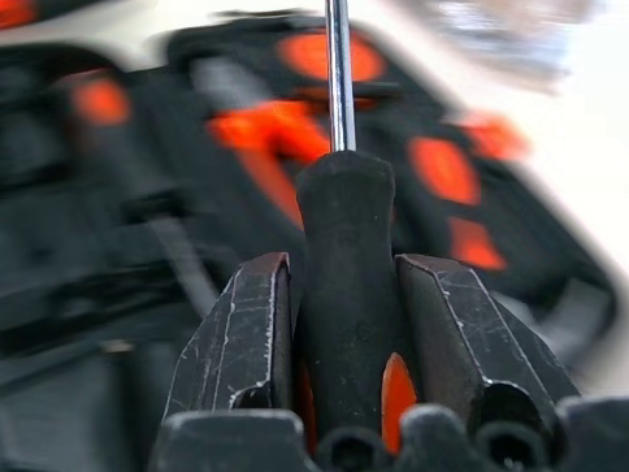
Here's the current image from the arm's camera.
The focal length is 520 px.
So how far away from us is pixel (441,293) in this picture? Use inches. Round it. 3in.
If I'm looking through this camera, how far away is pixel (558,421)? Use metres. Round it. 0.06m.
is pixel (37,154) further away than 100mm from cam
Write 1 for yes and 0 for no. 1
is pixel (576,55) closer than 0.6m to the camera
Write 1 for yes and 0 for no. 1
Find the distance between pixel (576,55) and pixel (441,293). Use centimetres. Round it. 33cm.
